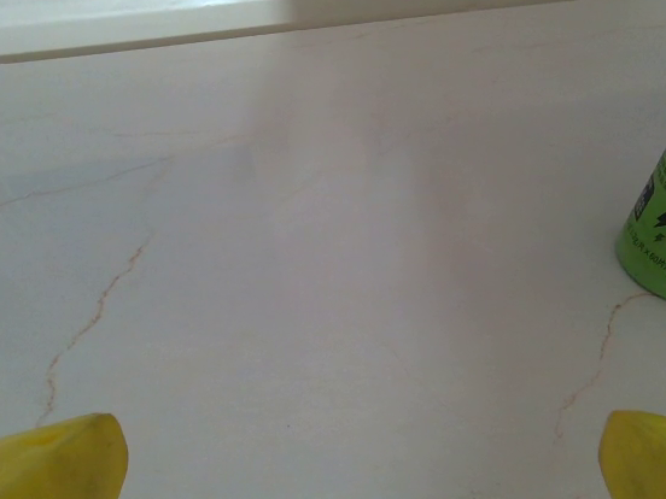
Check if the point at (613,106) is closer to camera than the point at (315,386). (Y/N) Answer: N
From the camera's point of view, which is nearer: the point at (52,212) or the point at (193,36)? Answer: point at (52,212)
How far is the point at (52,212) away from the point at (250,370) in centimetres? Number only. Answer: 15.0
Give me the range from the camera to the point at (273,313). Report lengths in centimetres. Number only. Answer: 19.3
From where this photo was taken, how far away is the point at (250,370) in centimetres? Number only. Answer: 17.7
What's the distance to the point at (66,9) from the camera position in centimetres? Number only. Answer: 38.8
